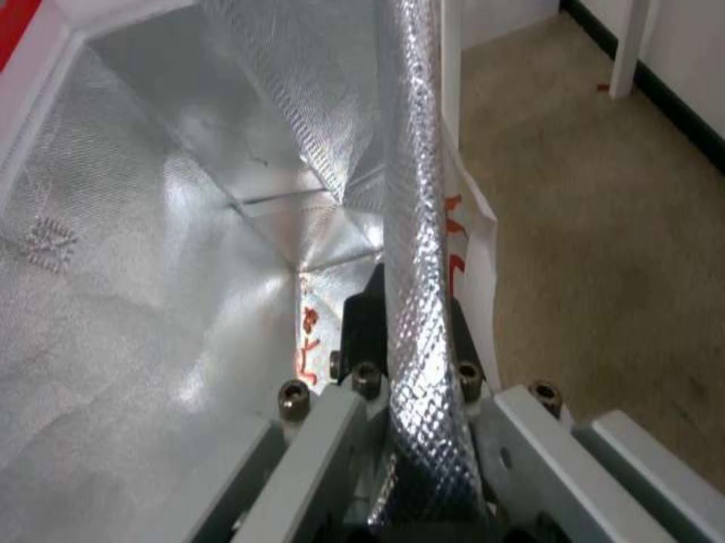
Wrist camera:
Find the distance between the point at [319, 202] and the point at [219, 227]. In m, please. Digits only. 0.080
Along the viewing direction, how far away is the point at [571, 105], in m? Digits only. 1.119
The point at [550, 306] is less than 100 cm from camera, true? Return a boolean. True
